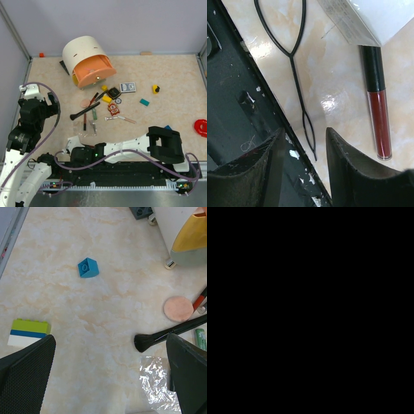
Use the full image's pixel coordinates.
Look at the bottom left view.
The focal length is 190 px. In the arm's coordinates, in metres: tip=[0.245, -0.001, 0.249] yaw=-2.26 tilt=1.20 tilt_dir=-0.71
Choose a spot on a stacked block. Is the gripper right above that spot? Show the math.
Stacked block: pixel (27, 333)
Spot straight below the gripper: (102, 362)
Offset right in the image ≈ -0.138 m
Offset up in the image ≈ 0.047 m
Image right, in the arm's axes = (cos(yaw), sin(yaw)) = (cos(-2.26), sin(-2.26)) = (-0.636, -0.772)
Image up, in the arm's axes = (-sin(yaw), cos(yaw)) = (0.772, -0.636)
Move = offset right × image right + offset up × image up = -0.138 × (-0.636, -0.772) + 0.047 × (0.772, -0.636) = (0.124, 0.077) m
Target = tip + move = (0.245, -0.001) + (0.124, 0.077) = (0.369, 0.076) m
Distance to move = √(0.124² + 0.077²) = 0.146 m
Lined up (within 0.02 m)? 0.146 ≥ 0.02, so no
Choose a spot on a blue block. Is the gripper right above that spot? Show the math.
Blue block: pixel (88, 267)
Spot straight below the gripper: (102, 362)
Offset right in the image ≈ -0.033 m
Offset up in the image ≈ 0.191 m
Image right, in the arm's axes = (cos(yaw), sin(yaw)) = (cos(-2.26), sin(-2.26)) = (-0.636, -0.772)
Image up, in the arm's axes = (-sin(yaw), cos(yaw)) = (0.772, -0.636)
Move = offset right × image right + offset up × image up = -0.033 × (-0.636, -0.772) + 0.191 × (0.772, -0.636) = (0.168, -0.096) m
Target = tip + move = (0.245, -0.001) + (0.168, -0.096) = (0.413, -0.097) m
Distance to move = √(0.168² + (-0.096)²) = 0.193 m
Lined up (within 0.02 m)? 0.193 ≥ 0.02, so no
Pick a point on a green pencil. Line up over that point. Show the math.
Green pencil: pixel (201, 339)
Spot straight below the gripper: (102, 362)
Offset right in the image ≈ 0.196 m
Offset up in the image ≈ 0.046 m
Image right, in the arm's axes = (cos(yaw), sin(yaw)) = (cos(-2.26), sin(-2.26)) = (-0.636, -0.772)
Image up, in the arm's axes = (-sin(yaw), cos(yaw)) = (0.772, -0.636)
Move = offset right × image right + offset up × image up = 0.196 × (-0.636, -0.772) + 0.046 × (0.772, -0.636) = (-0.089, -0.181) m
Target = tip + move = (0.245, -0.001) + (-0.089, -0.181) = (0.156, -0.182) m
Distance to move = √((-0.089)² + (-0.181)²) = 0.202 m
Lined up already (within 0.02 m)? 0.202 ≥ 0.02, so no
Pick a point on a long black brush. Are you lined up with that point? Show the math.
Long black brush: pixel (177, 329)
Spot straight below the gripper: (102, 362)
Offset right in the image ≈ 0.151 m
Offset up in the image ≈ 0.066 m
Image right, in the arm's axes = (cos(yaw), sin(yaw)) = (cos(-2.26), sin(-2.26)) = (-0.636, -0.772)
Image up, in the arm's axes = (-sin(yaw), cos(yaw)) = (0.772, -0.636)
Move = offset right × image right + offset up × image up = 0.151 × (-0.636, -0.772) + 0.066 × (0.772, -0.636) = (-0.045, -0.159) m
Target = tip + move = (0.245, -0.001) + (-0.045, -0.159) = (0.200, -0.160) m
Distance to move = √((-0.045)² + (-0.159)²) = 0.165 m
Lined up (within 0.02 m)? 0.165 ≥ 0.02, so no
